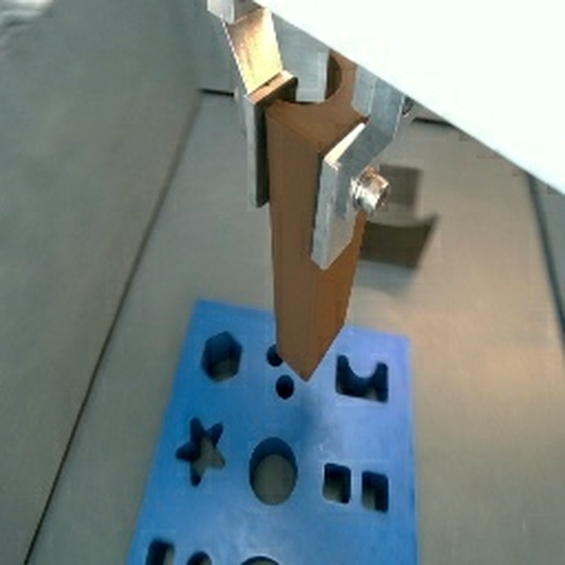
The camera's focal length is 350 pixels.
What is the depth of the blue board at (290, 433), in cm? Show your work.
Actual span ≈ 22.8 cm
Endpoints: (162, 433), (411, 433)
Span in pixels = 411 - 162 = 249 px
Distance = focal length × actual span / span in pixels = 350 × 22.8 / 249 = 32.0 cm
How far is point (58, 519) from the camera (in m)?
0.33
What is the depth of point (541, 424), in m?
0.36
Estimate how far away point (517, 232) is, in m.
0.47
